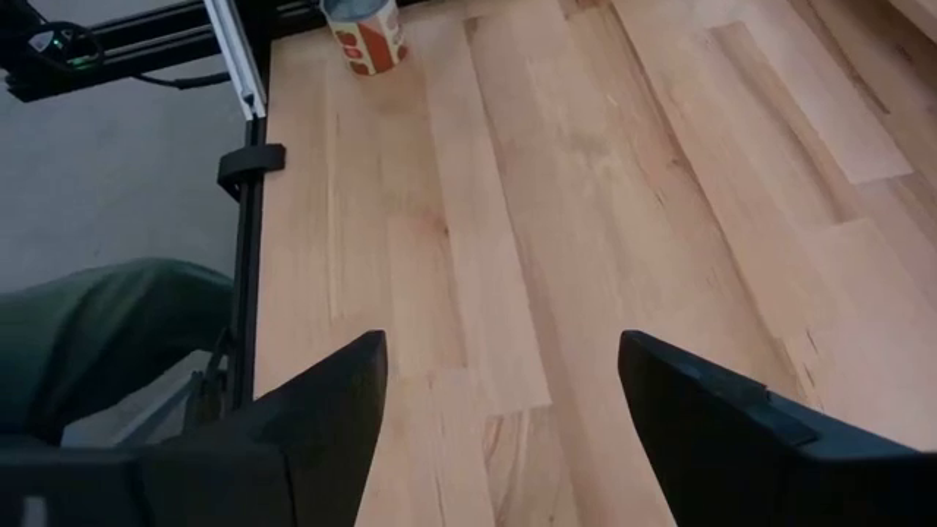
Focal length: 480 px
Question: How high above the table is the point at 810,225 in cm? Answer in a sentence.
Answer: Its height is 0 cm.

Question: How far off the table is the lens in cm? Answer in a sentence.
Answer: The camera is at 30 cm.

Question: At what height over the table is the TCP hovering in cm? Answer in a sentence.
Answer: I'd estimate 19 cm.

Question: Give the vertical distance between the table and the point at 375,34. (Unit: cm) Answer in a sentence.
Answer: Its height is 4 cm.

